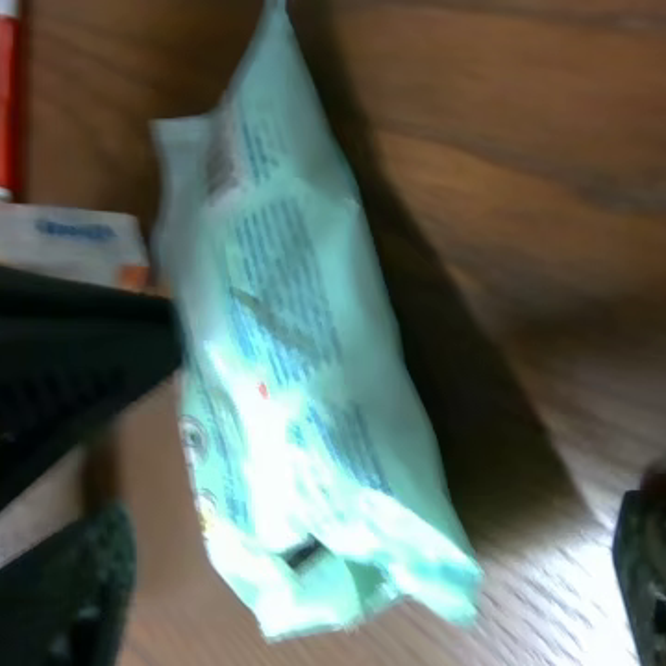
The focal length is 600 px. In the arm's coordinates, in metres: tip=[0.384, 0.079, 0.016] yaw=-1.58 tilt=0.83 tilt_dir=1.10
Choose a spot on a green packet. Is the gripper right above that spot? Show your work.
Green packet: at (333, 535)
Where the gripper would land: (401, 535)
Gap right in the image ≈ -0.016 m
Gap up in the image ≈ -0.005 m
Image right, in the arm's axes = (cos(yaw), sin(yaw)) = (cos(-1.58), sin(-1.58)) = (-0.009, -1.000)
Image up, in the arm's axes = (-sin(yaw), cos(yaw)) = (1.000, -0.009)
Move = gap right · image right + gap up · image up = -0.016 · (-0.009, -1.000) + (-0.005) · (1.000, -0.009) = (-0.005, 0.016) m
New position = tip + move = (0.384, 0.079) + (-0.005, 0.016) = (0.379, 0.095) m
Length of the move = √((-0.005)² + 0.016²) = 0.017 m
Lined up (within 0.02 m)? 0.017 < 0.02, so yes
